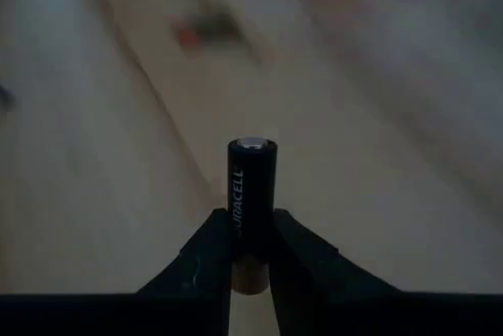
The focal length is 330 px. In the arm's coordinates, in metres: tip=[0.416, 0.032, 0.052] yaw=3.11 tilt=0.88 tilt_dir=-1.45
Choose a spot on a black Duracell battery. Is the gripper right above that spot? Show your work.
Black Duracell battery: at (250, 202)
Spot straight below the gripper: (247, 223)
Gap right in the picture ≈ 0.003 m
Gap up in the picture ≈ -0.001 m
Picture right, in the arm's axes = (cos(yaw), sin(yaw)) = (cos(3.11), sin(3.11)) = (-1.000, 0.032)
Picture up, in the arm's axes = (-sin(yaw), cos(yaw)) = (-0.032, -1.000)
Move = gap right × picture right + gap up × picture up = 0.003 × (-1.000, 0.032) + (-0.001) × (-0.032, -1.000) = (-0.003, 0.001) m
Target = tip + move = (0.416, 0.032) + (-0.003, 0.001) = (0.413, 0.033) m
Length of the move = √((-0.003)² + 0.001²) = 0.003 m
Lined up (within 0.02 m)? 0.003 < 0.02, so yes
